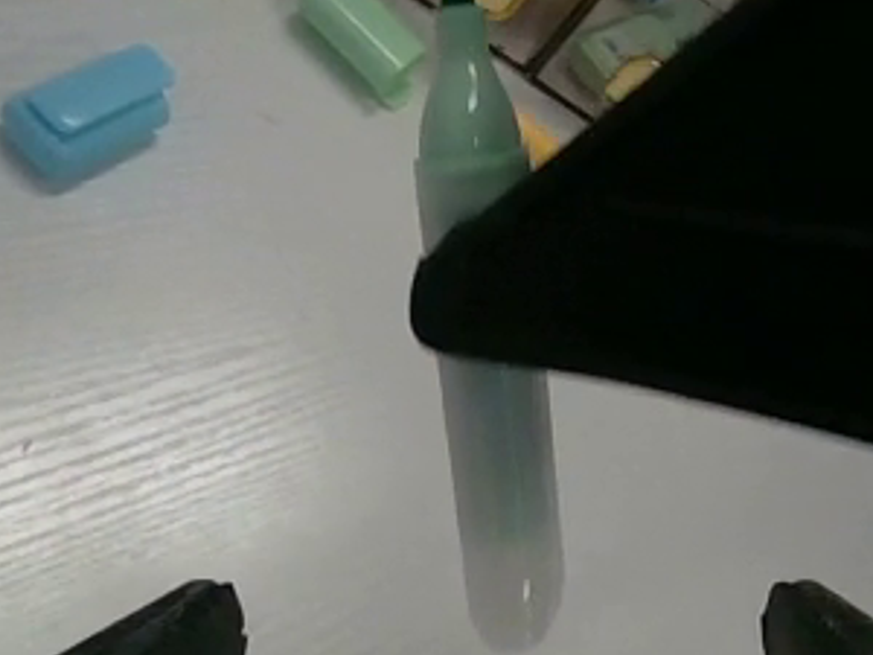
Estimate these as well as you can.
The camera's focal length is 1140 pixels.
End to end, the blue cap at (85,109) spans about 4.7 cm.
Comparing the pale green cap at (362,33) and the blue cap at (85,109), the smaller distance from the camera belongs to the blue cap.
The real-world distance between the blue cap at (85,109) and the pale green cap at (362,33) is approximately 9.8 cm.
